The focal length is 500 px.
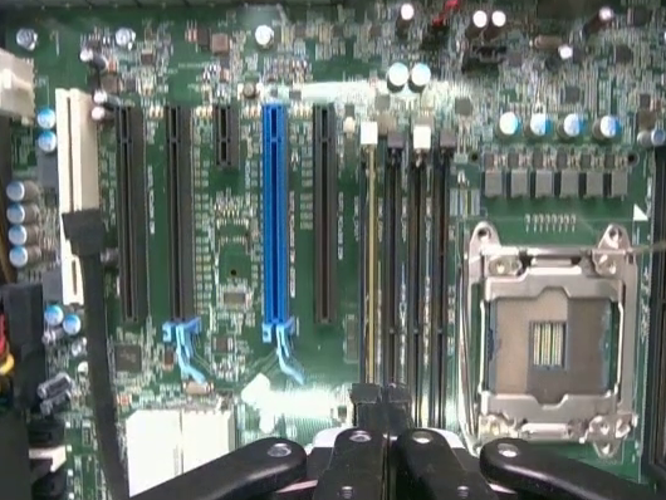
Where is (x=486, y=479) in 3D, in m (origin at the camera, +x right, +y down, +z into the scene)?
(0.031, 0.046, 0.098)

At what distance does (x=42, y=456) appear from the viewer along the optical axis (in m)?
0.220

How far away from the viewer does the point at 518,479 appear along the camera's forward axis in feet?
0.306

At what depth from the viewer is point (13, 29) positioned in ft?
0.698

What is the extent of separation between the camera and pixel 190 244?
0.215 m

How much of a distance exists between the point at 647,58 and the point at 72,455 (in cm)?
30.5

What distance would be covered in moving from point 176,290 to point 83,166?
6.2 cm

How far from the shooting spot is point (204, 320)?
0.218 metres

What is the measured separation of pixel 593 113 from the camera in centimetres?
20.2

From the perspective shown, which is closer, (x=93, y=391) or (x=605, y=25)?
(x=605, y=25)

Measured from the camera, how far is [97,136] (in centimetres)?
21.2

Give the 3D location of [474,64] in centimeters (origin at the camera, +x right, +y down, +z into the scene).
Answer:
(5.8, -7.6, 20.0)

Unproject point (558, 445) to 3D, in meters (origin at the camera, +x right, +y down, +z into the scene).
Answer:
(0.100, 0.086, 0.214)

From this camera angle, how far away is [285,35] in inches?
8.15

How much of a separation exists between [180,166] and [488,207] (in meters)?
0.131

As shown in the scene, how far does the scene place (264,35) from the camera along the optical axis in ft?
0.675

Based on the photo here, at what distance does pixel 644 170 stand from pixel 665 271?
0.044 meters

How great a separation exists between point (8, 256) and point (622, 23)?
278mm

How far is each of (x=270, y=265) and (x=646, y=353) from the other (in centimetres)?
16.7
